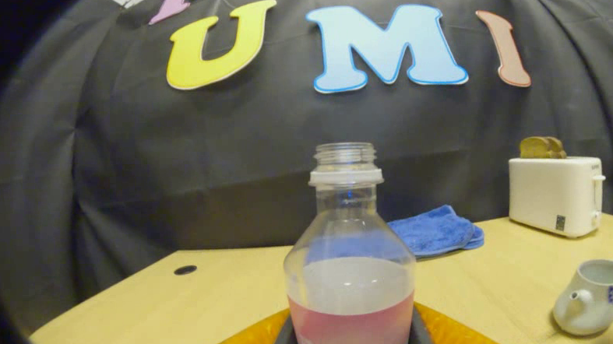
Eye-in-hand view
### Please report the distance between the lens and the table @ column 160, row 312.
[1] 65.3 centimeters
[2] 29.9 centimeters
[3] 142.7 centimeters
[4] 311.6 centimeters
[2]

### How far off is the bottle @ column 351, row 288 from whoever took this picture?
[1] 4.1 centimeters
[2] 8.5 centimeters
[2]

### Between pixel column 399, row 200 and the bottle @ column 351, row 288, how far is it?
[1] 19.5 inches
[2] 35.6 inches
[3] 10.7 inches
[1]

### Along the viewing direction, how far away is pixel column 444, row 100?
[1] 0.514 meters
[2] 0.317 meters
[1]

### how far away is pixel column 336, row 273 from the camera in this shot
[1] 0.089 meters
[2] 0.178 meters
[1]

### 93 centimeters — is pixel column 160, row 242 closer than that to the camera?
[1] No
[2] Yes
[2]

